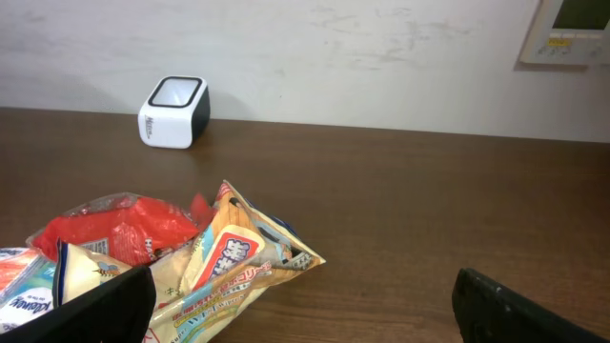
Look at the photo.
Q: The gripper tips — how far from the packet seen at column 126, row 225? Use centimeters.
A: I'd put it at 23.1 centimeters.
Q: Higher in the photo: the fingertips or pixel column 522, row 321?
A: In the photo, the fingertips appear higher than pixel column 522, row 321.
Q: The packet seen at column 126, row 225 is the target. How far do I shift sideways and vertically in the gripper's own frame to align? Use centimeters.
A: It's 15.4 centimeters to the left and 8.3 centimeters down in the gripper's frame.
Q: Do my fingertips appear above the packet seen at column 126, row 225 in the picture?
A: No.
